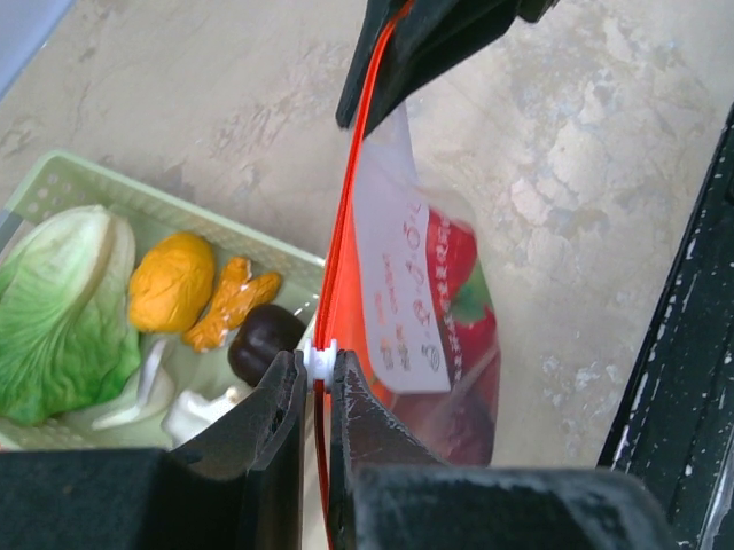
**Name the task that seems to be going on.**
Zipping or unzipping a plastic bag

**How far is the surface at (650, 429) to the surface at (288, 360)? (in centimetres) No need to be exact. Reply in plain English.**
Around 32 centimeters, point to point.

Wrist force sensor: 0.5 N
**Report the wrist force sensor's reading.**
The wrist force sensor reads 0.5 N.

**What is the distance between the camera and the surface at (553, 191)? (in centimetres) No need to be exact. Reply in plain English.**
Approximately 41 centimeters.

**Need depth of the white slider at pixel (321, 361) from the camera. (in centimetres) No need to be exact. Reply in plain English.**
It's about 13 centimeters away.

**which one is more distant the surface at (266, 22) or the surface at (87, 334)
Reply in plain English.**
the surface at (266, 22)

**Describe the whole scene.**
Two dark grippers are working on a clear, printed bag with a red-orange edge, which has red and green contents showing through. To the left, a pale green basket holds a leafy green cabbage, a rounded yellow item, a knobbly orange item, a dark round item and some white items. The surface beneath is a mottled grey-beige.

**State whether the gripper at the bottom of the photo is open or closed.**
The gripper is closed on a small white piece.

